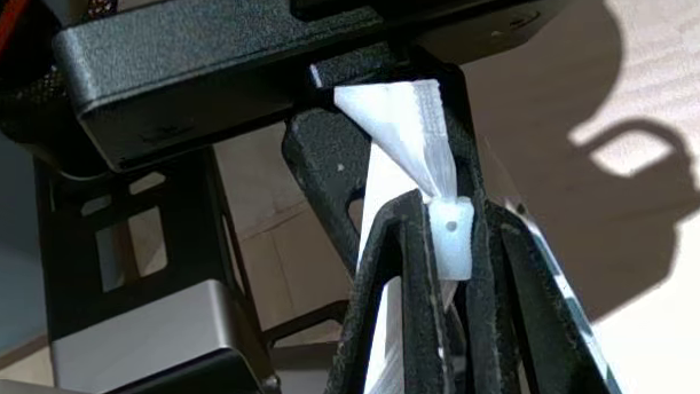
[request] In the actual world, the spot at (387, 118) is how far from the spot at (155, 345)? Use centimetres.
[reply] My estimate is 43.3 cm.
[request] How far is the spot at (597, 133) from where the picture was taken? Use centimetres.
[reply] It's about 29.7 cm away.
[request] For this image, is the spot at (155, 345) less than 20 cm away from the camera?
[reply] No.
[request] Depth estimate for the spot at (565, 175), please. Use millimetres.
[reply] Maybe 295 mm.
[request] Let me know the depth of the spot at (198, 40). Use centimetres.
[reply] Maybe 13.3 cm.
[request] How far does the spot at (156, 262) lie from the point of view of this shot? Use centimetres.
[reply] About 56.1 cm.
